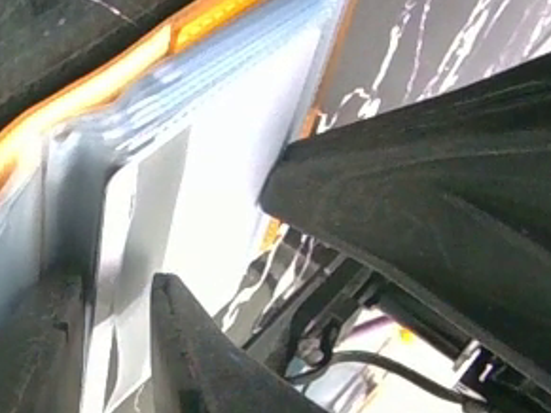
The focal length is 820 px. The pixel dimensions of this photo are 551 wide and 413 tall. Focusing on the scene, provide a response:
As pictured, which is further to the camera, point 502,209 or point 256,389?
point 502,209

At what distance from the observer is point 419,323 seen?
446 mm

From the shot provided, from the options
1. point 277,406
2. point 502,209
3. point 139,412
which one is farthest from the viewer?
point 139,412

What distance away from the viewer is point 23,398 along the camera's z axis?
0.273 ft

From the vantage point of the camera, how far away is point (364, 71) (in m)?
0.240

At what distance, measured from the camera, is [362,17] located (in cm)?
21.0

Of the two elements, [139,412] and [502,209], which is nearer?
[502,209]

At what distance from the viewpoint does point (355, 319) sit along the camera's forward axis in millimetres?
450

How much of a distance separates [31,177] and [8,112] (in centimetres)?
1.1

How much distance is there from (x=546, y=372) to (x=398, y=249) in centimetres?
3.5

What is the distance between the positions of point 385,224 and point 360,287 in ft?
0.901

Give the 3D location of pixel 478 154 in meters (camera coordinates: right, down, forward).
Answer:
(0.035, -0.009, 0.155)

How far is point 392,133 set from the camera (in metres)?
0.163

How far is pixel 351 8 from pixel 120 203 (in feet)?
0.305

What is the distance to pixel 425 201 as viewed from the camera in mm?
165

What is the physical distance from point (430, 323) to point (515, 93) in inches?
11.84

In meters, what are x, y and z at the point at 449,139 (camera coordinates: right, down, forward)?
(0.030, -0.012, 0.154)

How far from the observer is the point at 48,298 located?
12.0 cm

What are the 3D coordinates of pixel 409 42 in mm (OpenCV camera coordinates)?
(40, -50, 261)

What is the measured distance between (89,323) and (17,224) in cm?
3.4

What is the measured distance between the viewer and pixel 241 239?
18.9 cm

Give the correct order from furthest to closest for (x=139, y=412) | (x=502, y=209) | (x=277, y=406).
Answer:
1. (x=139, y=412)
2. (x=502, y=209)
3. (x=277, y=406)
